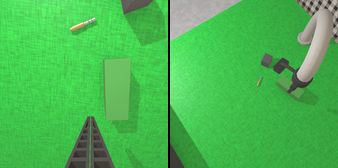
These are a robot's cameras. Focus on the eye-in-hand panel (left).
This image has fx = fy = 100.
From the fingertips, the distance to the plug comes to 21 cm.
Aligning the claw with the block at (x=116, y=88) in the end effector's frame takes 6 cm to the right and 3 cm up.
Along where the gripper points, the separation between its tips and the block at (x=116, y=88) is 7 cm.
